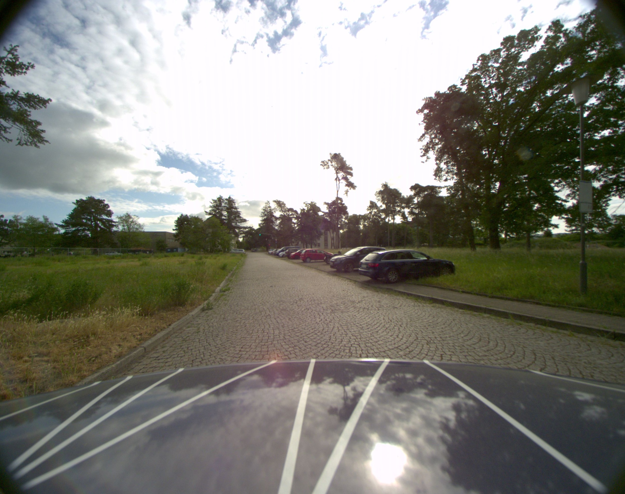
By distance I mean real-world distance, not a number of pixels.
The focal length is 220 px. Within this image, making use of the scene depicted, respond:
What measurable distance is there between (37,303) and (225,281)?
21.0ft

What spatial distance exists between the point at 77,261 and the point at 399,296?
3695 centimetres

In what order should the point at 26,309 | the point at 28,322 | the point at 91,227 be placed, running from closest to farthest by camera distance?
the point at 28,322 → the point at 26,309 → the point at 91,227

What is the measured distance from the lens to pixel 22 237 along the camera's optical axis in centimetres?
6594

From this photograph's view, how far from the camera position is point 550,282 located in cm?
634

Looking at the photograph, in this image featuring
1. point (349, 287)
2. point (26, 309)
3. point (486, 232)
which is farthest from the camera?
point (486, 232)

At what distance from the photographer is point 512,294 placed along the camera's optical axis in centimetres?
634

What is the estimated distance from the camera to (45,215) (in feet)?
221

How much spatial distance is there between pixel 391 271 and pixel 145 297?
8.73m

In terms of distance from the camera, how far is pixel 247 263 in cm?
2476

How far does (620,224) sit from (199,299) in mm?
121448

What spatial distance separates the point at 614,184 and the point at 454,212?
12.4 metres

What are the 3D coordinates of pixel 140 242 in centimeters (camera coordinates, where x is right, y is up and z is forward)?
(-5981, 253, 7588)

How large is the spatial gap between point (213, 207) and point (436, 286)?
8102cm

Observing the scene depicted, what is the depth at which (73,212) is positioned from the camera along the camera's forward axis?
67902 millimetres

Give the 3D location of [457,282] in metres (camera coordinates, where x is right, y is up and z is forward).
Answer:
(5.24, -1.20, 8.03)

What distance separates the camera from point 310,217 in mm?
76939

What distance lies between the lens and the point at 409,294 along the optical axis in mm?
7513

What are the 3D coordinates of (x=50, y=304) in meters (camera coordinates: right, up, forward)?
(-6.39, -1.33, 5.33)

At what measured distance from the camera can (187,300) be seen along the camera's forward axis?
5.71m

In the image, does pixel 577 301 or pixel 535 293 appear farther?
pixel 535 293

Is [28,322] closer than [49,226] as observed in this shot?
Yes

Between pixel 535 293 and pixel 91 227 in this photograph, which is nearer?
pixel 535 293
